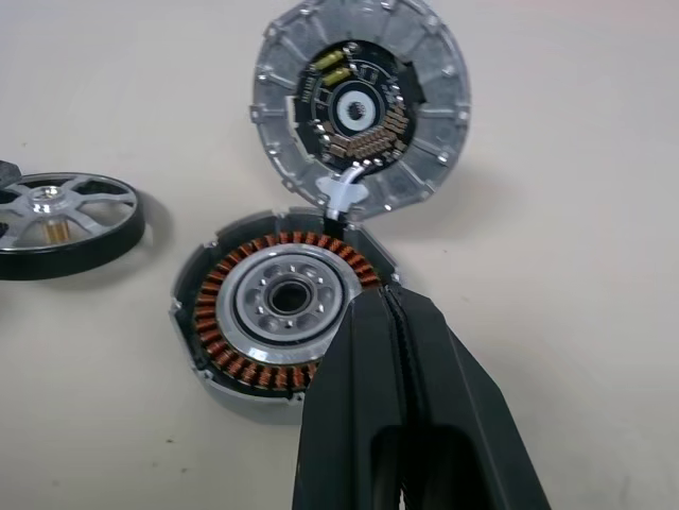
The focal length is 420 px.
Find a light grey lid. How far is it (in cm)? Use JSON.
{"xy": [404, 27], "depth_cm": 15.4}
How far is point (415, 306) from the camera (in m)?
0.081
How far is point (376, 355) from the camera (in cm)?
6.9
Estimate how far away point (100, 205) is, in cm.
23.9
